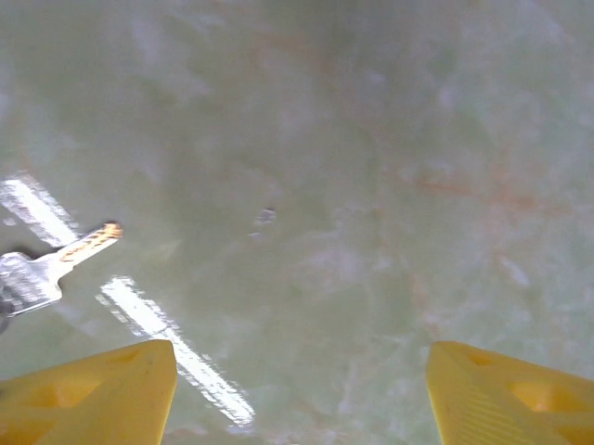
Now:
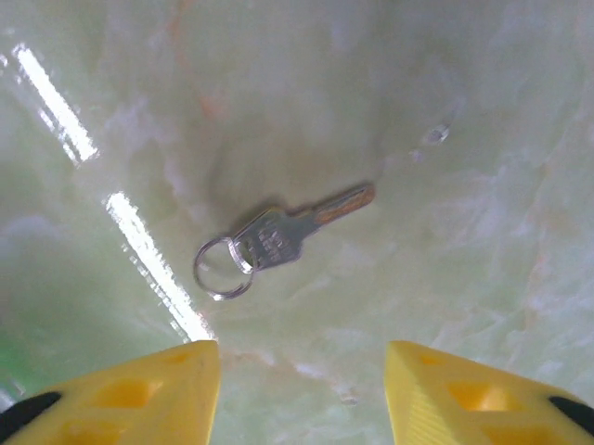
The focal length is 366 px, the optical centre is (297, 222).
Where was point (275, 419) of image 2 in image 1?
out of view
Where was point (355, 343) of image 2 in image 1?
[273, 396]
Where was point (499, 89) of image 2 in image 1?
[304, 168]
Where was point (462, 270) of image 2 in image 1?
[344, 310]
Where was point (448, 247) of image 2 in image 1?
[321, 296]
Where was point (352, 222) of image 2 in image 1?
[224, 300]
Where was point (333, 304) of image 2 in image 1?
[237, 369]
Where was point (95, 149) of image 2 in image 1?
out of view
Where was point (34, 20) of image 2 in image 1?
out of view
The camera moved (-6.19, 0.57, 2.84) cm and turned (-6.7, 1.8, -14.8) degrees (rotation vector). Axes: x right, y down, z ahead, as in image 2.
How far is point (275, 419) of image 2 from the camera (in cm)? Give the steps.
Same point in image 1: out of view, so can't triangulate
Estimated depth ≈ 17.0 cm
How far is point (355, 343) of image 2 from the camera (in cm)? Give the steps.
Same point in image 1: (273, 396)
Lens distortion: small
With the camera's turn undone = (273, 396) rotated by (6.7, -1.8, 14.8) degrees = (226, 334)
Shift in x = 226 − 355 = -129 px
Pixels from centre = 226 − 297 = -71 px
Depth = (focal length × move right − pixels from centre × move ahead) / shift = (366 × (-6.19) − (-71) × 2.84) / (-129) = (-2265.54 − (-201.64)) / (-129) = -2063.9 / (-129) = 16.0 cm
